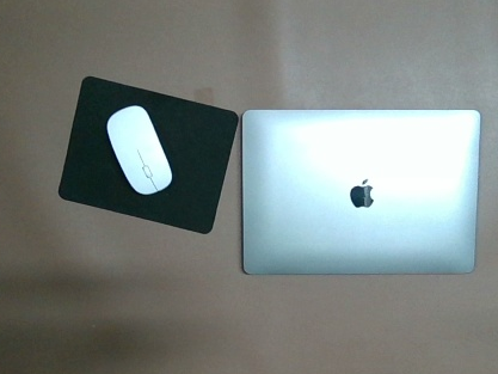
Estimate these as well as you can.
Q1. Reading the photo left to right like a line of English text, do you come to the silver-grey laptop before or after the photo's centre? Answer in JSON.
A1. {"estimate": "after"}

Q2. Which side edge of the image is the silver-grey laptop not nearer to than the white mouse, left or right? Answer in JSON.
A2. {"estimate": "left"}

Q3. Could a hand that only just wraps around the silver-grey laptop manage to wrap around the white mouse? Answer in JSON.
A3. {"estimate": "yes"}

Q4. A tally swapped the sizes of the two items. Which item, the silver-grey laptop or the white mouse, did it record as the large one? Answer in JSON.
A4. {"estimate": "the white mouse"}

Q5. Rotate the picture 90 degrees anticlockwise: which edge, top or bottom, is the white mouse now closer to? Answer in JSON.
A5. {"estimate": "bottom"}

